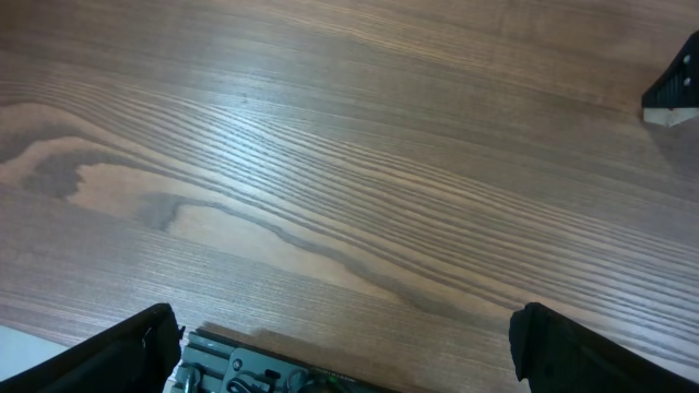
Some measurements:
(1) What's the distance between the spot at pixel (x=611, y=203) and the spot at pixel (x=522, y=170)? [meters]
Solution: 0.097 meters
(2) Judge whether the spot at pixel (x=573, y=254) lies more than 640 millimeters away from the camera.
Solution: no
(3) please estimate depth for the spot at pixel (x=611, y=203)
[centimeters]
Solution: 36.9 centimeters
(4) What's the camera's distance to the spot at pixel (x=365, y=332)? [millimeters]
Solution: 359 millimeters
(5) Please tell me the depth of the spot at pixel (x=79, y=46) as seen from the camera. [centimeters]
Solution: 41.9 centimeters
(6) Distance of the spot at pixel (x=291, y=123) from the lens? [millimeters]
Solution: 394 millimeters
